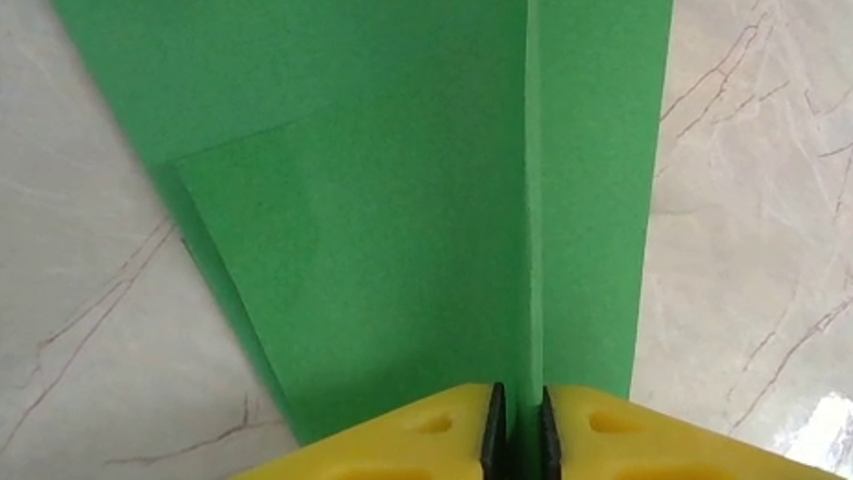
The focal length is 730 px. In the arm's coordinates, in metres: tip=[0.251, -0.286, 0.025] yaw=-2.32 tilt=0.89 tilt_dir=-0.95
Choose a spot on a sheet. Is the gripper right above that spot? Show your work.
Sheet: at (396, 74)
Spot straight below the gripper: (521, 424)
Error right in the picture ≈ -0.019 m
Error up in the picture ≈ 0.052 m
Picture right, in the arm's axes = (cos(yaw), sin(yaw)) = (cos(-2.32), sin(-2.32)) = (-0.681, -0.732)
Picture up, in the arm's axes = (-sin(yaw), cos(yaw)) = (0.732, -0.681)
Move = error right × picture right + error up × picture up = -0.019 × (-0.681, -0.732) + 0.052 × (0.732, -0.681) = (0.051, -0.022) m
Target = tip + move = (0.251, -0.286) + (0.051, -0.022) = (0.302, -0.308) m
Distance to move = √(0.051² + (-0.022)²) = 0.056 m
Lined up (within 0.02 m)? 0.056 ≥ 0.02, so no
